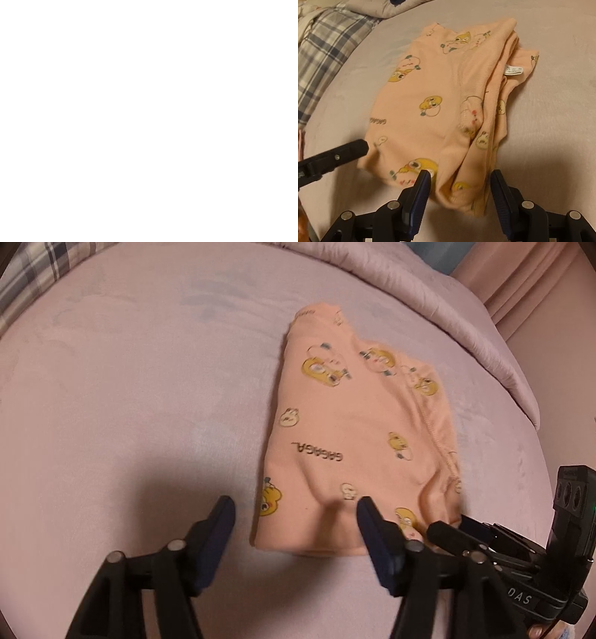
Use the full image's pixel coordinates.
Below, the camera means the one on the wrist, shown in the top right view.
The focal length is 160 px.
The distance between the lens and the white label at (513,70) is 12.2 centimetres.
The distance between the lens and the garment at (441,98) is 14.4 centimetres.
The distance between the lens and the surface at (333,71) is 49.4 centimetres.
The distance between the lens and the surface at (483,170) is 9.5 centimetres.
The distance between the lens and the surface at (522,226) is 5.9 centimetres.
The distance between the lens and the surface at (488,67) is 11.4 centimetres.
